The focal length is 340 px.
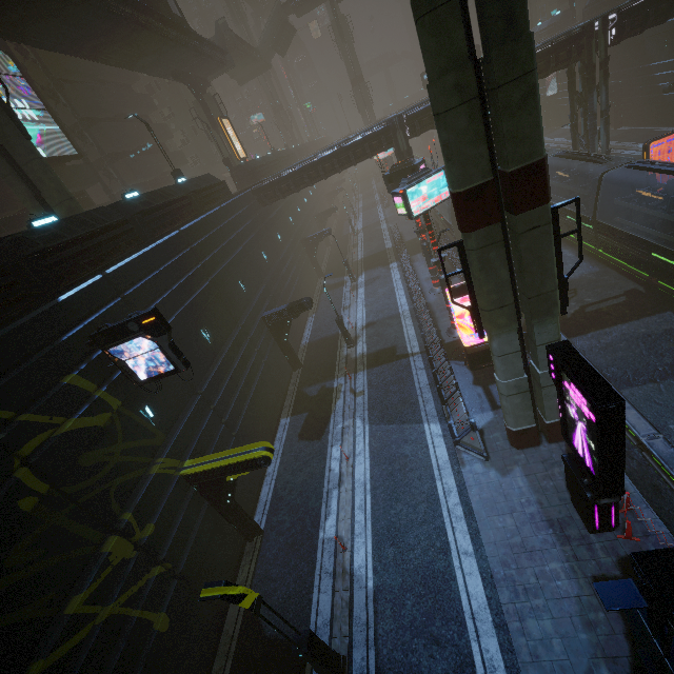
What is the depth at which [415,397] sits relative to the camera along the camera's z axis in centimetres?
1781

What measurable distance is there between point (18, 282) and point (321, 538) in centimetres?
1353

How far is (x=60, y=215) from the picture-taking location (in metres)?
15.4

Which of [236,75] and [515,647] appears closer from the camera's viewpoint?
[515,647]

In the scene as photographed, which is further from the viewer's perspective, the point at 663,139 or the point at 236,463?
the point at 663,139

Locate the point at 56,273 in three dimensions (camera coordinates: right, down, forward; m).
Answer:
(-9.17, -2.08, 11.02)

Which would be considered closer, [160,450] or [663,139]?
[160,450]

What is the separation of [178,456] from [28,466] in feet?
15.4

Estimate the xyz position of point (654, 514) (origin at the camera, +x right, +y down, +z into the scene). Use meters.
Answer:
(9.39, 5.25, 9.97)

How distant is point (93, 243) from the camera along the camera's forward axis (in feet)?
41.7

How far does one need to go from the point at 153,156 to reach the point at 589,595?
148ft

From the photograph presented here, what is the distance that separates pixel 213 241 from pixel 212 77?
28825 millimetres

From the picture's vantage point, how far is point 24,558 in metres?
7.86

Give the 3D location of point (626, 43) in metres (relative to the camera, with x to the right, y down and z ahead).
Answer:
(31.31, -31.77, 36.50)

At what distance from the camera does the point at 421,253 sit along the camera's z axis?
111 ft

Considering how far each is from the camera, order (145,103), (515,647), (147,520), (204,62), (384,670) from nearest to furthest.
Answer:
(515,647), (384,670), (147,520), (204,62), (145,103)

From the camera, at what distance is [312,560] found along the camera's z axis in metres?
12.9

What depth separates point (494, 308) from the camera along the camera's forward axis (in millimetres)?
10062

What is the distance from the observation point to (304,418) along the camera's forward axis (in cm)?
2005

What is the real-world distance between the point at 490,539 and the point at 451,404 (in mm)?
5929

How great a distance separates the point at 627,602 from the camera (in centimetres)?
479

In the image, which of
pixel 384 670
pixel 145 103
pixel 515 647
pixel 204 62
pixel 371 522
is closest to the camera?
pixel 515 647

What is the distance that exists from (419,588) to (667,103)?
50131 millimetres
